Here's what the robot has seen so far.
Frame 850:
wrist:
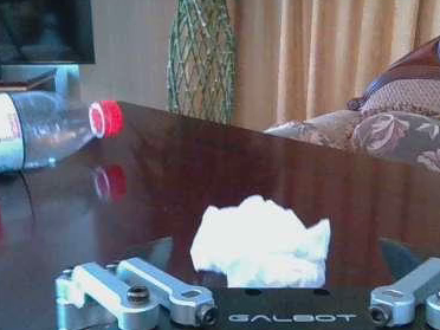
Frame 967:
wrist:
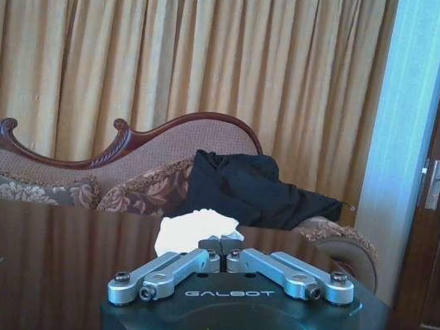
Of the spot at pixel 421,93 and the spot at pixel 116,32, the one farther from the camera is the spot at pixel 116,32.
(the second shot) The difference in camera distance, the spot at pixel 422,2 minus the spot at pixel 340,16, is -0.56 m.
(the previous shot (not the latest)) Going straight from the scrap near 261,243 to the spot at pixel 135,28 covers 2.63 m.
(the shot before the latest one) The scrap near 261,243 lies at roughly 0.21 m from the camera.
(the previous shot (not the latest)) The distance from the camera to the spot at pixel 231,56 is 2.01 m.
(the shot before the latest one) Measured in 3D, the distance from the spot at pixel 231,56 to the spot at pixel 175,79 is 0.27 m.
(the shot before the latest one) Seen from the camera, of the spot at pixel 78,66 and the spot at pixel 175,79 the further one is the spot at pixel 78,66.
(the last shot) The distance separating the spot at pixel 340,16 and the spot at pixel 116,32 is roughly 1.58 m.
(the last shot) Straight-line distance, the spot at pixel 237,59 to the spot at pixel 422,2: 1.10 m.
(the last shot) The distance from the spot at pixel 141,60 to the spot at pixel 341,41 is 1.44 m.
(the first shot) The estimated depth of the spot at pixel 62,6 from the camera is 2.15 m.
